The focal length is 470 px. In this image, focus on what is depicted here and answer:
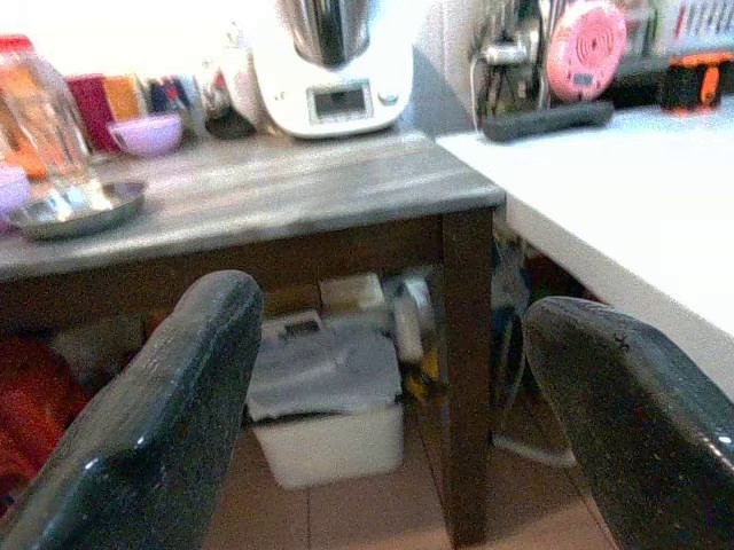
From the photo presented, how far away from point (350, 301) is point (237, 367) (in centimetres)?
109.5

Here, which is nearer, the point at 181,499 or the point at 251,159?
the point at 181,499

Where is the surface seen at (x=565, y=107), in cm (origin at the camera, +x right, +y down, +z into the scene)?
(31.5, -26.8, 74.8)

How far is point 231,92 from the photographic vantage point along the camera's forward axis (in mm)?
1023

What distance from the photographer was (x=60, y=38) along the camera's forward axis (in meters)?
1.01

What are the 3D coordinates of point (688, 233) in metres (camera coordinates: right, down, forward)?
(0.255, -0.032, 0.371)

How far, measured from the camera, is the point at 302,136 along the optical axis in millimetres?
860

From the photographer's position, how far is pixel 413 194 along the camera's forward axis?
538 mm

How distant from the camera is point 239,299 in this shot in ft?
0.29

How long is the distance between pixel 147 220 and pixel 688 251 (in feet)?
1.82

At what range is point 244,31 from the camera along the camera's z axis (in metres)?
1.05

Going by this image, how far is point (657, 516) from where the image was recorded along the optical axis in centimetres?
6.6

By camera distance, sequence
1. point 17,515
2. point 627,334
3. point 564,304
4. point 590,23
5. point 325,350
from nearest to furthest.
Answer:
1. point 17,515
2. point 627,334
3. point 564,304
4. point 590,23
5. point 325,350

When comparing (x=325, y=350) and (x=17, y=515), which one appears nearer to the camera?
(x=17, y=515)

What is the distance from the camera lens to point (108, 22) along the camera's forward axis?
1010mm

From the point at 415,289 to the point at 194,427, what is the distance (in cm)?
111.0

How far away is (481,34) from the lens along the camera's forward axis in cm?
97.0

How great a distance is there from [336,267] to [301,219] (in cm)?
7.8

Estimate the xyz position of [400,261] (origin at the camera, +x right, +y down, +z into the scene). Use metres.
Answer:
(0.037, -0.014, 0.566)

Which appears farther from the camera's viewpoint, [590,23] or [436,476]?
[436,476]

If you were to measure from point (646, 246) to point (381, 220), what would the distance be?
0.26 meters

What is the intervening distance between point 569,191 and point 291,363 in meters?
0.70

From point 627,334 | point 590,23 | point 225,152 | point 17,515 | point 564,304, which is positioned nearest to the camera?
point 17,515
